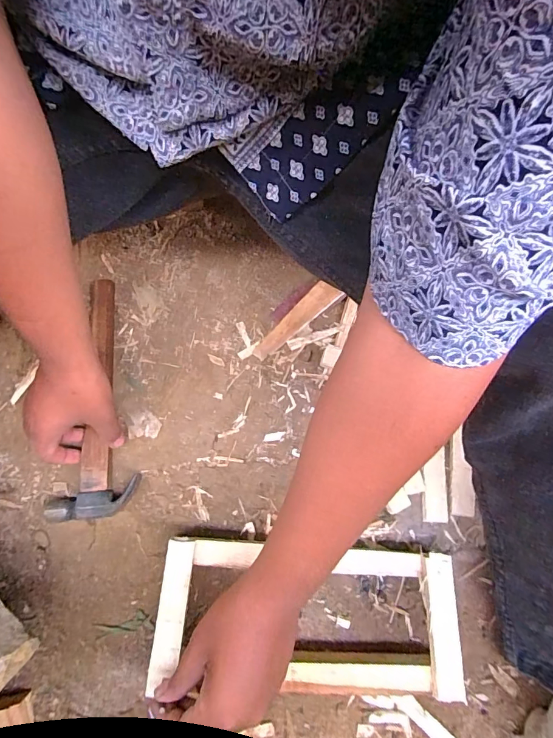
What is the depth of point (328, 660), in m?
0.391
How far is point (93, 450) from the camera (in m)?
0.467
